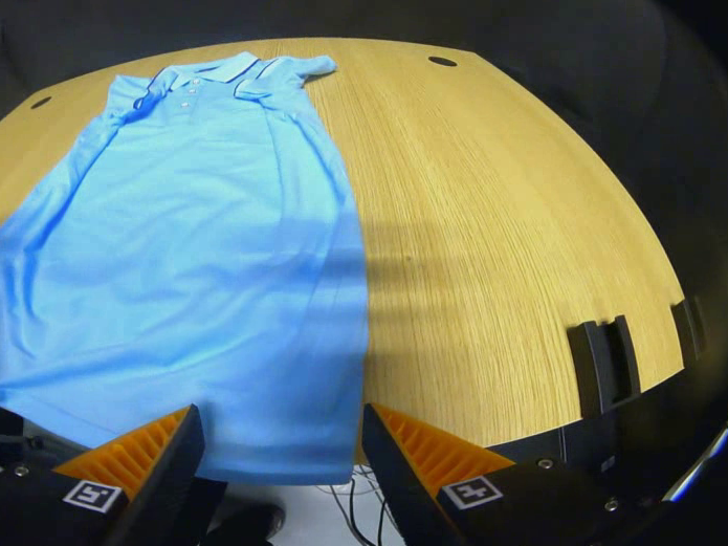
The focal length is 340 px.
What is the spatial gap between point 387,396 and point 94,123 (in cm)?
44.3

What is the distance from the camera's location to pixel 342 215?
22.3cm

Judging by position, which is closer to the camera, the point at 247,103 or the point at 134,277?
the point at 134,277

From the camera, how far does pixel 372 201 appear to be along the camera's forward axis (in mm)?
245

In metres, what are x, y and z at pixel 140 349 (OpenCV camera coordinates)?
(-0.122, 0.051, 0.154)

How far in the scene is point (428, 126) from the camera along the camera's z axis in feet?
1.057

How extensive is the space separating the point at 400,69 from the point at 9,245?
563 millimetres

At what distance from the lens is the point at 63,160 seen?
224mm

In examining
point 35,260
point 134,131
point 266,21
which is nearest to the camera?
point 35,260

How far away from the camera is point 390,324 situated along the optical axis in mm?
190

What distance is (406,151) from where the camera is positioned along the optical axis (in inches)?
11.33

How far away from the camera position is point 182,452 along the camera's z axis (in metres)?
0.098

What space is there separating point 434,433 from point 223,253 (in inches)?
6.65

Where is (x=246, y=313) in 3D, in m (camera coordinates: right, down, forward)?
(-0.064, 0.026, 0.177)

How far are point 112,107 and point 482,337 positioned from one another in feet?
1.610

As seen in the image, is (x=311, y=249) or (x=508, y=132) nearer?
(x=311, y=249)

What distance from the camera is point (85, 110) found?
322 mm

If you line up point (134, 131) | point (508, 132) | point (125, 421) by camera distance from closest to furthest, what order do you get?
point (125, 421) → point (134, 131) → point (508, 132)

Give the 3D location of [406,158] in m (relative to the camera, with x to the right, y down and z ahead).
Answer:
(0.042, -0.112, 0.281)

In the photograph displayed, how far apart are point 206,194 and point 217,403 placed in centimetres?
17.4

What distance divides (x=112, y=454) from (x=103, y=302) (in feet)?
0.434

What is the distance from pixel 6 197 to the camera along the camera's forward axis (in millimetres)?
204

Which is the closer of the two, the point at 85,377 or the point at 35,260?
the point at 85,377
